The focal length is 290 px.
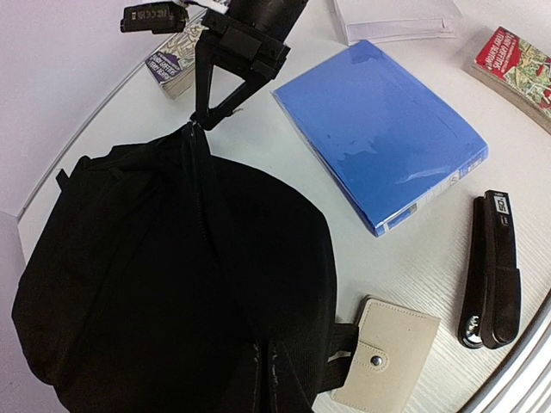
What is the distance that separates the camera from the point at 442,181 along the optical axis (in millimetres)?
259

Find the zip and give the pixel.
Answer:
(199, 218)

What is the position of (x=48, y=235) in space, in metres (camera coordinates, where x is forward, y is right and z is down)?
(0.277, -0.259, 0.040)

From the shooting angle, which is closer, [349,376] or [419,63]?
[349,376]

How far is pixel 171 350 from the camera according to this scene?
0.681ft

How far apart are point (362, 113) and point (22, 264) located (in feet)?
2.206

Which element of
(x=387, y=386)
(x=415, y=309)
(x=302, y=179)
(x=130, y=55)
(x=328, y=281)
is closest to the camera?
(x=328, y=281)

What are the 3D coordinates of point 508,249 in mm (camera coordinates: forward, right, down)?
(192, 207, 41)

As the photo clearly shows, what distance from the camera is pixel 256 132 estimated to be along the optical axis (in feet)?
1.182

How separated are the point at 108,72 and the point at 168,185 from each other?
1.268ft

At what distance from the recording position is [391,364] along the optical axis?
21.9cm

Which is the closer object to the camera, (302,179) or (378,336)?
(378,336)

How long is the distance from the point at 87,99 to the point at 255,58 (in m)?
0.484

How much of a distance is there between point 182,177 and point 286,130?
0.461ft

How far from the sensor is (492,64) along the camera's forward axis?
0.890ft

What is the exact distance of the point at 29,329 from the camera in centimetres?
21.7

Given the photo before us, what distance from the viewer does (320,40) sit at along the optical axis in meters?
0.385

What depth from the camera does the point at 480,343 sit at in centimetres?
20.4
